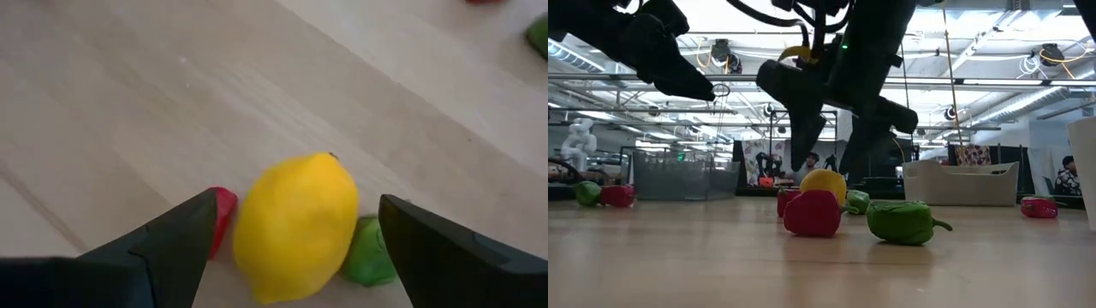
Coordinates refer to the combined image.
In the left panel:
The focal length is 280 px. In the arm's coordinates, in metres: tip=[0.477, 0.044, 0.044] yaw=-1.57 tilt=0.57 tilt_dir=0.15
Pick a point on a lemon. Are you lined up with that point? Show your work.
Lemon: at (296, 224)
Spot straight below the gripper: (302, 202)
Offset right in the picture ≈ -0.003 m
Offset up in the picture ≈ -0.009 m
Picture right, in the arm's axes = (cos(yaw), sin(yaw)) = (cos(-1.57), sin(-1.57)) = (0.001, -1.000)
Picture up, in the arm's axes = (-sin(yaw), cos(yaw)) = (1.000, 0.001)
Move = offset right × picture right + offset up × picture up = -0.003 × (0.001, -1.000) + (-0.009) × (1.000, 0.001) = (-0.009, 0.003) m
New position = tip + move = (0.477, 0.044) + (-0.009, 0.003) = (0.468, 0.047) m
Distance to move = √((-0.009)² + 0.003²) = 0.009 m
Lined up (within 0.02 m)? 0.009 < 0.02, so yes
